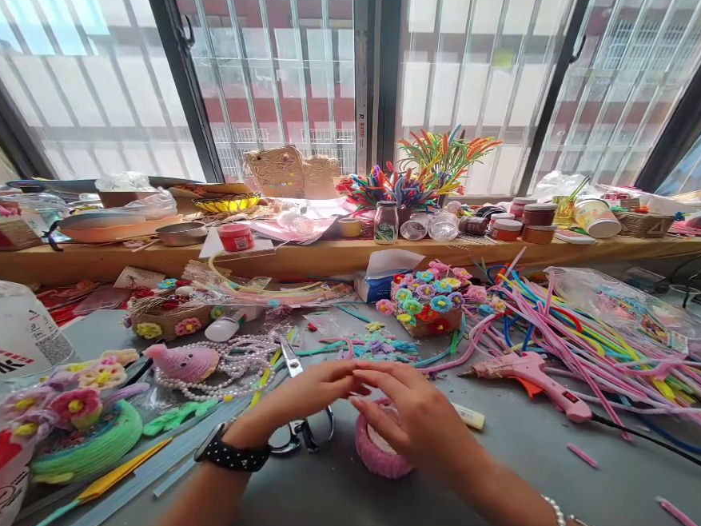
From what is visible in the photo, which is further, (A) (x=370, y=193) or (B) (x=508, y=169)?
(B) (x=508, y=169)

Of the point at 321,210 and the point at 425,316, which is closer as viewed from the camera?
the point at 425,316

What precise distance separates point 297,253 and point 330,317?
7.49 inches

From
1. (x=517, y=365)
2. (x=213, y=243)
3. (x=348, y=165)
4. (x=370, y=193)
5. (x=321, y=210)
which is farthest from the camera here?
(x=348, y=165)

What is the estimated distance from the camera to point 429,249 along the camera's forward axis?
0.545 meters

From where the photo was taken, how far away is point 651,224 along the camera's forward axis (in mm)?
578

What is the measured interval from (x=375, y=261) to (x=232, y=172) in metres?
1.020

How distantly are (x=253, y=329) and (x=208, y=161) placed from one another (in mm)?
995

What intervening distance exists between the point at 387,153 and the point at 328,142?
265mm

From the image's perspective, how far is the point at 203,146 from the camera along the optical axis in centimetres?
102.0

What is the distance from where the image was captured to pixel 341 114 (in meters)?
0.974

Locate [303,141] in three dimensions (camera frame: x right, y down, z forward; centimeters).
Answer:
(-19.8, -68.1, 104.5)

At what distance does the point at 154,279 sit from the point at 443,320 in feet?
2.106

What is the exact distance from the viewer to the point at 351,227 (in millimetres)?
634

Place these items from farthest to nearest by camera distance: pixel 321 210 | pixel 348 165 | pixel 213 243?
pixel 348 165
pixel 321 210
pixel 213 243

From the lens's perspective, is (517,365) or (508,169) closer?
(517,365)

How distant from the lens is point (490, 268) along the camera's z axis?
55.1 centimetres

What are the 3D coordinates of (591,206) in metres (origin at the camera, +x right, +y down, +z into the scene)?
(0.659, -0.205, 0.637)

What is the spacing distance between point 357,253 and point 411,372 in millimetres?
360

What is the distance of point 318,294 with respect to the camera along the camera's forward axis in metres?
0.552

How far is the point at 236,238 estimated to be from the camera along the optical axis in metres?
0.507

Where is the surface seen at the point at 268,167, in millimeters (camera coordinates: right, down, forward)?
(-345, -536, 1063)

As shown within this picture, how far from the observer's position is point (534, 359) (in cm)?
35.4
